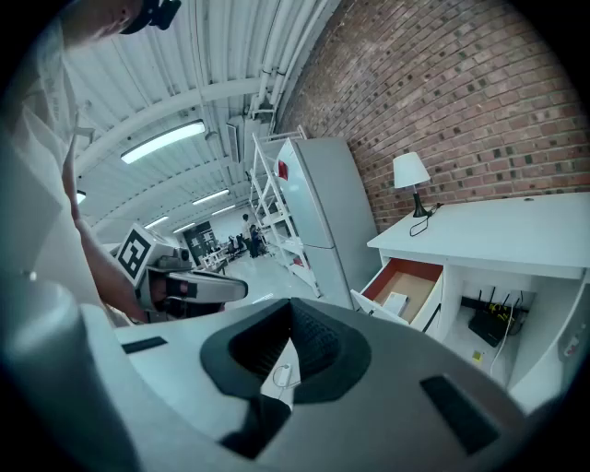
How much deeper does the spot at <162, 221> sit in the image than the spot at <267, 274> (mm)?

936 mm

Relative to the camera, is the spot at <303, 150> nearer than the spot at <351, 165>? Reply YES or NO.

YES

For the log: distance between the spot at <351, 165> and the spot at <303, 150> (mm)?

461 mm

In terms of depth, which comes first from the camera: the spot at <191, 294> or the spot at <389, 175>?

The spot at <191, 294>

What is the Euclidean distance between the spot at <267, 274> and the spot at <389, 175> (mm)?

2821 mm

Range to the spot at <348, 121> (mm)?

1007 mm

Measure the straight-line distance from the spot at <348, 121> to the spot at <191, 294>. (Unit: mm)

1522 mm

